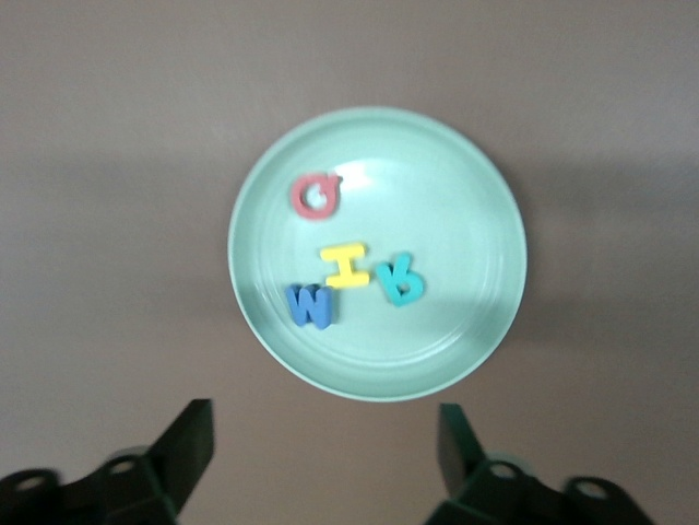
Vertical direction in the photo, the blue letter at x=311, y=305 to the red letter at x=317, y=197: up.
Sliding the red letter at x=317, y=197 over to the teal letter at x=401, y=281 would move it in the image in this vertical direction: down.
